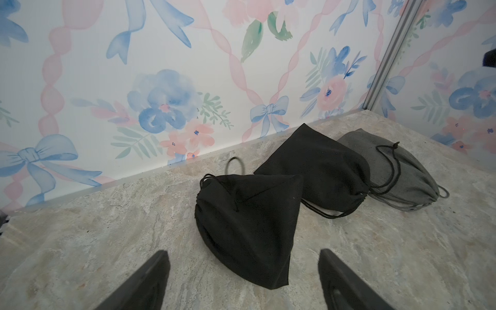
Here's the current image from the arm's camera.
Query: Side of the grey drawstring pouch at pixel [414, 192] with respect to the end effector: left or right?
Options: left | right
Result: right
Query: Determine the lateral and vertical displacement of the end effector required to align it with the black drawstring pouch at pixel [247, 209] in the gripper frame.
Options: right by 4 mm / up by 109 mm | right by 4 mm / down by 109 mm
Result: right by 4 mm / down by 109 mm
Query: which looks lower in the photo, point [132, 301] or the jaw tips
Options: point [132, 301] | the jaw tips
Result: point [132, 301]
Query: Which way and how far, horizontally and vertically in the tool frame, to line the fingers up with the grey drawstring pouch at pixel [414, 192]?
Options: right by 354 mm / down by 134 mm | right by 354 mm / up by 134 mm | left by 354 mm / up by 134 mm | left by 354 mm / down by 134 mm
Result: right by 354 mm / down by 134 mm
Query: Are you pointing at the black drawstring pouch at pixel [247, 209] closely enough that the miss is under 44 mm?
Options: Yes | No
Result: No
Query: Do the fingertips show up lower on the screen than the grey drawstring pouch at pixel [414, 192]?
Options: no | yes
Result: yes
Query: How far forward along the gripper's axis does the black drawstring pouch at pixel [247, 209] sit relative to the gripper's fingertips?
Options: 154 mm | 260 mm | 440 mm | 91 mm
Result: 154 mm
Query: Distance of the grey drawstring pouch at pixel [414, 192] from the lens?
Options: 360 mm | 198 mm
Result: 360 mm
